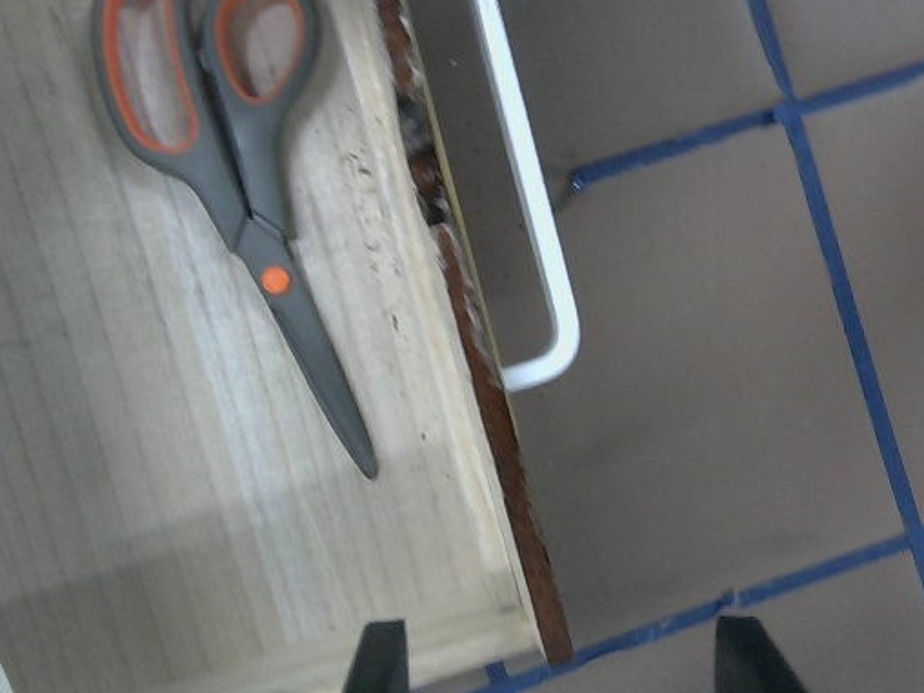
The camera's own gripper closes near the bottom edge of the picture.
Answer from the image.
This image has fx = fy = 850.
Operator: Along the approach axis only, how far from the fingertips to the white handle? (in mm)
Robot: Roughly 142 millimetres
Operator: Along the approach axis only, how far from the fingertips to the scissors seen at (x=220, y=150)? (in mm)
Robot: Roughly 152 millimetres
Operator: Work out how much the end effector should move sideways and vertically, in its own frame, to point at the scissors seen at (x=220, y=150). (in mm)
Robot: Left by 110 millimetres / up by 115 millimetres
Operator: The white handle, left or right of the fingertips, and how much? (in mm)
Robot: Left by 2 millimetres
